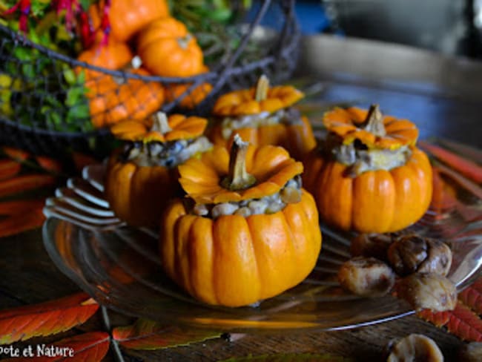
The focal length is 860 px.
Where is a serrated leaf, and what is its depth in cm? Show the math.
Location: (158, 335)
Edge pixels: (112, 335), (220, 335)
Apparent size = 220 - 112 = 108 px
True size ≈ 5.2 cm
Depth = focal length · true size / apparent size = 860 · 5.2 / 108 = 41.4 cm
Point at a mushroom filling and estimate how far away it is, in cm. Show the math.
Location: (254, 203)
Edge pixels: (191, 213), (300, 193)
Apparent size = √((300 - 191)² + (213 - 193)²) = 111 px
True size ≈ 5.4 cm
Depth = focal length · true size / apparent size = 860 · 5.4 / 111 = 41.8 cm
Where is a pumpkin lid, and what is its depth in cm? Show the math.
Location: (238, 173)
Edge pixels: (180, 182), (302, 164)
Apparent size = √((302 - 180)² + (182 - 164)²) = 123 px
True size ≈ 6.2 cm
Depth = focal length · true size / apparent size = 860 · 6.2 / 123 = 43.3 cm
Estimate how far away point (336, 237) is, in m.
0.492
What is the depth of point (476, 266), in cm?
42.9
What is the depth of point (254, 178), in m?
0.434
